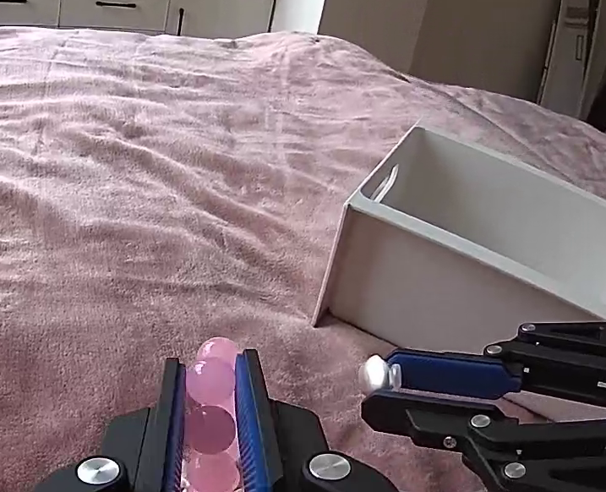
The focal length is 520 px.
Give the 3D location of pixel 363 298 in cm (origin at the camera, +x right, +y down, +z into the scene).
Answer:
(4.1, 3.5, 34.7)

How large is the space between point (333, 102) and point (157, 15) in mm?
1154

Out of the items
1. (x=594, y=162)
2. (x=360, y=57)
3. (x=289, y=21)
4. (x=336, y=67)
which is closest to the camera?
(x=336, y=67)

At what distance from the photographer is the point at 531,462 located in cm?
14.6

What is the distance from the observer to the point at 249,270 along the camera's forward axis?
372 millimetres

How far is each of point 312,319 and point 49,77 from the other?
0.429 meters

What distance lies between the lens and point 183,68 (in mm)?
669

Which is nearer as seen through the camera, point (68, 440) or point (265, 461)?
point (265, 461)

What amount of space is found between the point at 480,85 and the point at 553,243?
70.12 inches

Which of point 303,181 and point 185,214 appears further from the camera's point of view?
point 303,181

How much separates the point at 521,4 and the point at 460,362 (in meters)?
2.130

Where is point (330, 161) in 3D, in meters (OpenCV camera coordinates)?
(0.030, -0.088, 0.546)

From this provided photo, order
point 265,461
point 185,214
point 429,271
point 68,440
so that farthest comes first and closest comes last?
point 185,214 → point 429,271 → point 68,440 → point 265,461

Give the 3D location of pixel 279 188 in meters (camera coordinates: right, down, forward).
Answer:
(-0.021, -0.051, 0.465)

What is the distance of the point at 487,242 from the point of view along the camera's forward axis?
0.453m

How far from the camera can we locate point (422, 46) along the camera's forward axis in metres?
1.761

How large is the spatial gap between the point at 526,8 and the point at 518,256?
1.898 metres

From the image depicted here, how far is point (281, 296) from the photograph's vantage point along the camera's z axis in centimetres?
36.7

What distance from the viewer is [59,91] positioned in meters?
0.514

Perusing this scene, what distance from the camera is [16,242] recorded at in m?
0.311

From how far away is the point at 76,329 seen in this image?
269 mm

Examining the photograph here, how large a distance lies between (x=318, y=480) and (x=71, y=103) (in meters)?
0.517
